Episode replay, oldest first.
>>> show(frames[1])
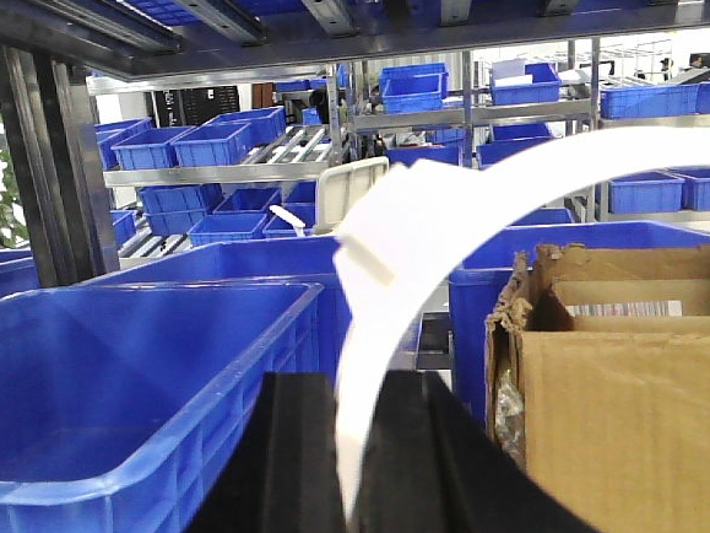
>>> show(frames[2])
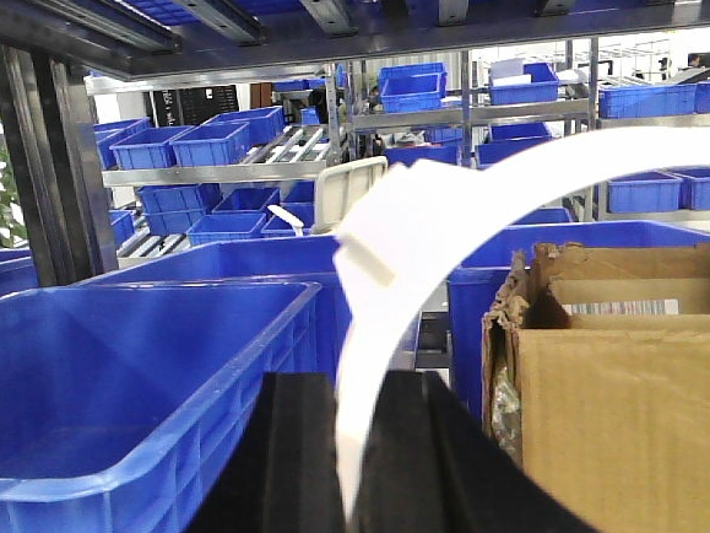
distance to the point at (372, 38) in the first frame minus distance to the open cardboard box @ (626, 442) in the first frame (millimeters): 581
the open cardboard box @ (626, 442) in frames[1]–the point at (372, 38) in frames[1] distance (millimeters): 723
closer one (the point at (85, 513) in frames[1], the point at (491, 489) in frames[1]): point at (491, 489) in frames[1]
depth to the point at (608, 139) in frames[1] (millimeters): 100
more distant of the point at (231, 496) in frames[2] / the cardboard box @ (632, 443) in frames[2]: cardboard box @ (632, 443) in frames[2]
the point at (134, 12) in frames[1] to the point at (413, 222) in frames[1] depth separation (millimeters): 686
